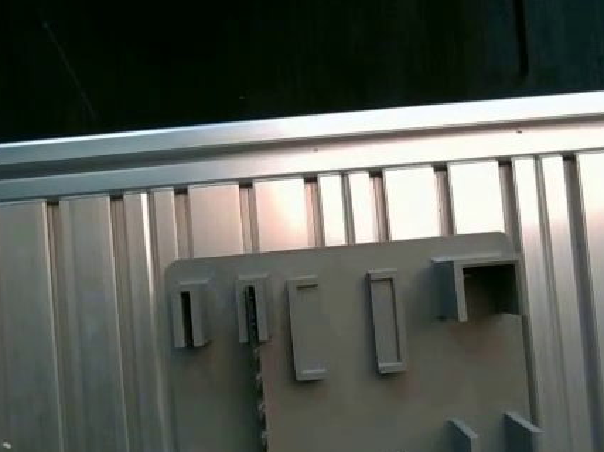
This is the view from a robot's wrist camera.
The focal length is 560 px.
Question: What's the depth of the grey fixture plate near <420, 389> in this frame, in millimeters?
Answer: 326 mm

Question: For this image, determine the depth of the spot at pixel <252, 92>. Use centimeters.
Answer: 121.1 cm

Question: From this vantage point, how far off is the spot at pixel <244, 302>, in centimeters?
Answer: 31.4 cm

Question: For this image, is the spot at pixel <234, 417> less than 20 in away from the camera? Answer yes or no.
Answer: Yes

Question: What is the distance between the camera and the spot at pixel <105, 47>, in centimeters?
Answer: 122.5 cm

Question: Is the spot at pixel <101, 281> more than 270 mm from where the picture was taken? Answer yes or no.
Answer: Yes

